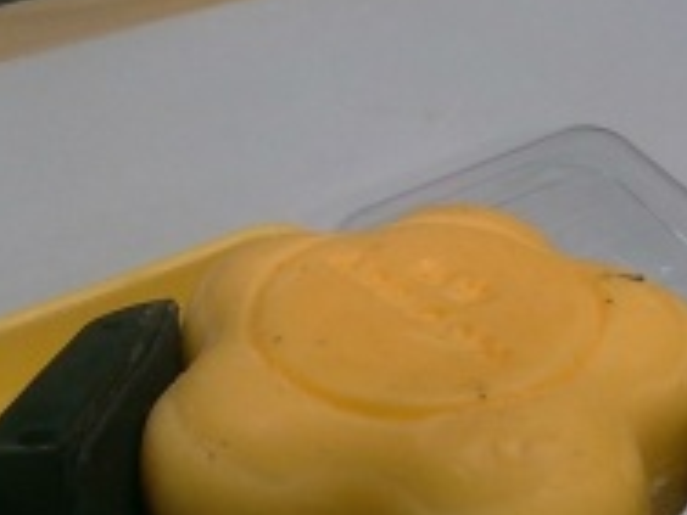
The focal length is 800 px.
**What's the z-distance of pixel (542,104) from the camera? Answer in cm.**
45.9 cm, roughly.

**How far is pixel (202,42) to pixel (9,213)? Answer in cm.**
Roughly 15.8 cm.

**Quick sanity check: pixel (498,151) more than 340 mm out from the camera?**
Yes.

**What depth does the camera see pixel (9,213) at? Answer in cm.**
It's 38.0 cm away.

